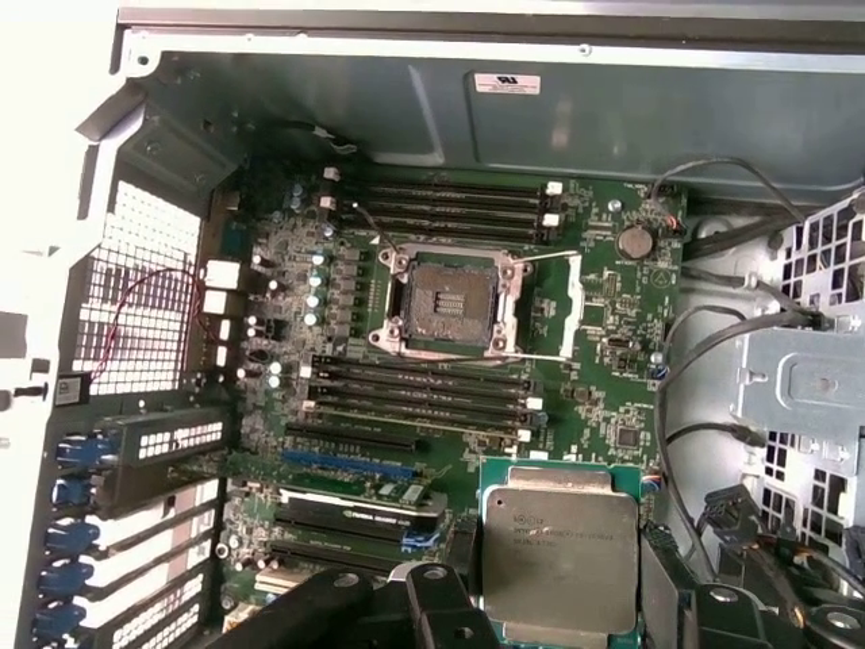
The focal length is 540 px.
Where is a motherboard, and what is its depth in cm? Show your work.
Location: (449, 321)
Edges: (234, 388), (650, 405)
Size in pixels = sqrt((650 - 234)^2 + (405 - 388)^2) = 416 px
True size ≈ 28.5 cm
Depth = focal length * true size / size in pixels = 540 * 28.5 / 416 = 37.0 cm
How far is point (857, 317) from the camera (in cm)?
26.2
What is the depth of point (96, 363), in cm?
27.7
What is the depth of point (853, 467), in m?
0.25
